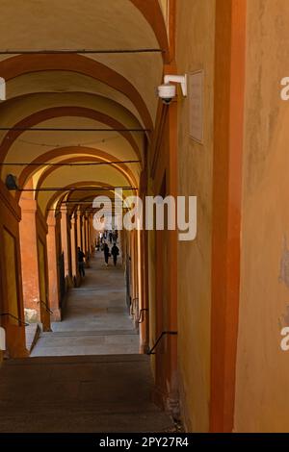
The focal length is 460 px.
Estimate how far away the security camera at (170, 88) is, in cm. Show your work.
Opposite edges: (157, 88), (187, 88)
Actual size ≈ 23.6 cm
Size in pixels = 187 − 157 = 30 px
Depth = focal length × actual size / size in pixels = 460 × 23.6 / 30 = 361.9 cm
